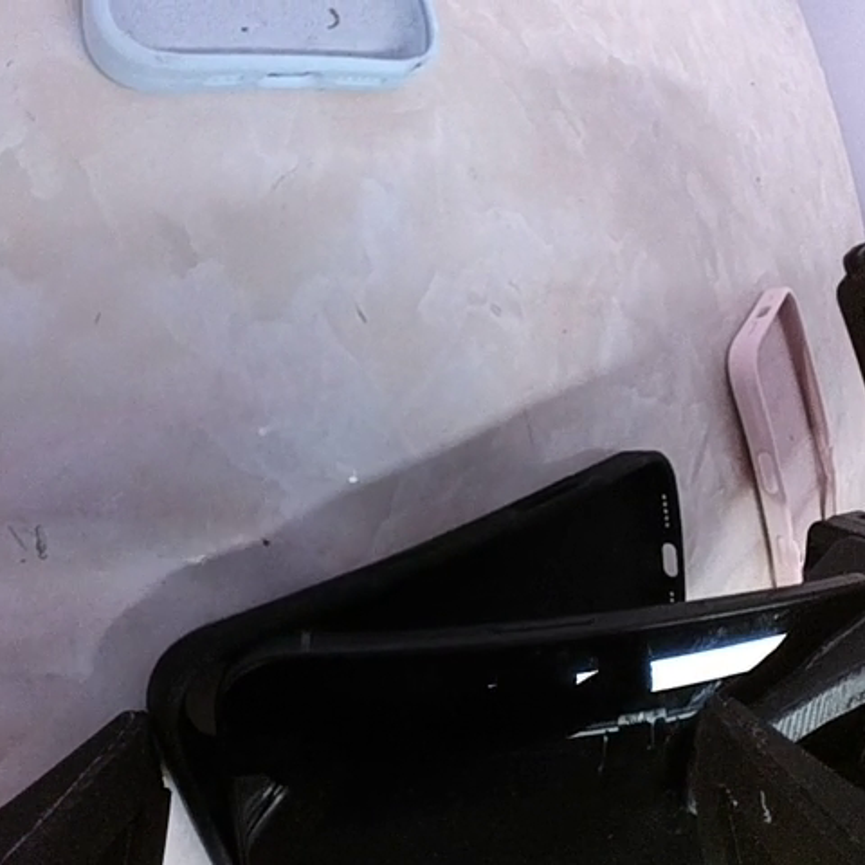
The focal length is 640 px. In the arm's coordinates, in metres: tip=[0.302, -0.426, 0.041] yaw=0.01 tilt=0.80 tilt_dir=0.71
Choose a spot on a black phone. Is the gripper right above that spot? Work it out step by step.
Black phone: pixel (563, 662)
Where the gripper would land: (393, 730)
Error right in the image ≈ 0.026 m
Error up in the image ≈ 0.011 m
Image right, in the arm's axes = (cos(yaw), sin(yaw)) = (cos(0.01), sin(0.01)) = (1.000, 0.010)
Image up, in the arm's axes = (-sin(yaw), cos(yaw)) = (-0.010, 1.000)
Move = error right * image right + error up * image up = 0.026 * (1.000, 0.010) + 0.011 * (-0.010, 1.000) = (0.026, 0.011) m
New position = tip + move = (0.302, -0.426) + (0.026, 0.011) = (0.328, -0.415) m
Length of the move = sqrt(0.026^2 + 0.011^2) = 0.028 m
Lined up (within 0.02 m)? 0.028 >= 0.02, so no
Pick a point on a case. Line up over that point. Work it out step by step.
Case: pixel (617, 523)
Where the gripper would land: (393, 730)
Error right in the image ≈ 0.091 m
Error up in the image ≈ 0.026 m
Image right, in the arm's axes = (cos(yaw), sin(yaw)) = (cos(0.01), sin(0.01)) = (1.000, 0.010)
Image up, in the arm's axes = (-sin(yaw), cos(yaw)) = (-0.010, 1.000)
Move = error right * image right + error up * image up = 0.091 * (1.000, 0.010) + 0.026 * (-0.010, 1.000) = (0.091, 0.027) m
New position = tip + move = (0.302, -0.426) + (0.091, 0.027) = (0.393, -0.399) m
Length of the move = sqrt(0.091^2 + 0.027^2) = 0.095 m
Already lined up (within 0.02 m)? 0.095 >= 0.02, so no
